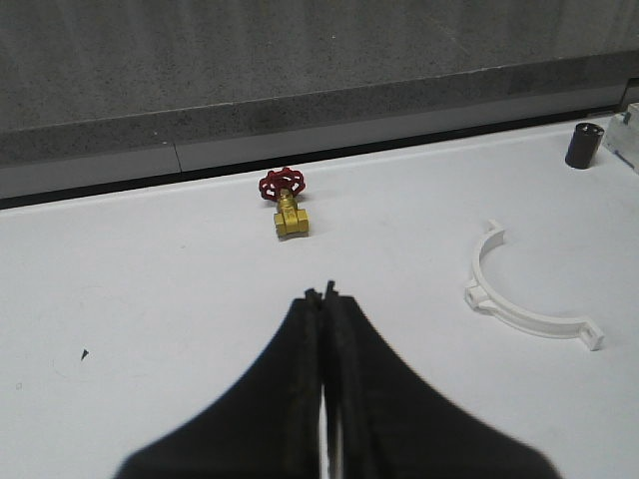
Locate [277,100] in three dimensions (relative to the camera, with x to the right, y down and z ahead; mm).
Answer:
(-49, -133, 554)

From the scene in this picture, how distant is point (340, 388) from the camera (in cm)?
8.6

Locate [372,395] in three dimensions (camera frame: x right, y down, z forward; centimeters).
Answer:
(0.8, 2.7, 7.5)

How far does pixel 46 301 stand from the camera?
0.46 meters

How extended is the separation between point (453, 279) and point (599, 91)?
14.93 inches

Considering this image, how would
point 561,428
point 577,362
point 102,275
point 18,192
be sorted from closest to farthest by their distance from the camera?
point 561,428 → point 577,362 → point 102,275 → point 18,192

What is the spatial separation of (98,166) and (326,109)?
0.27 m

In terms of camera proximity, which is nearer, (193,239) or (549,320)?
(549,320)

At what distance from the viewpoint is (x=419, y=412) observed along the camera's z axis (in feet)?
0.23

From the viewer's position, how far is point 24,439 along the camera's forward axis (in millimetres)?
363

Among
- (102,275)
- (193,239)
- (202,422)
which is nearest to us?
(202,422)

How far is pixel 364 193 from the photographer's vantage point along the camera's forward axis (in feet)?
1.88

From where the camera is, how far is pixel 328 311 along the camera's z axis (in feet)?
0.38

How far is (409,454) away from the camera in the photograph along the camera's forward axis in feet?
0.19

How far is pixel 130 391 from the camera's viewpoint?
15.35 inches

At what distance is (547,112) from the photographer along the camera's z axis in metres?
0.66

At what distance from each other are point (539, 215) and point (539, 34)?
290mm

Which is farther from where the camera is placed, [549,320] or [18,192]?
[18,192]

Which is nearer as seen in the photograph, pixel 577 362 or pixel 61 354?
pixel 577 362

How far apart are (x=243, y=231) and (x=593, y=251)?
0.35 metres

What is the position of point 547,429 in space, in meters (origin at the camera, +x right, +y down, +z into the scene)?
(0.163, 0.152, 0.354)

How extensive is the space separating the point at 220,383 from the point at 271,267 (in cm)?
13.0
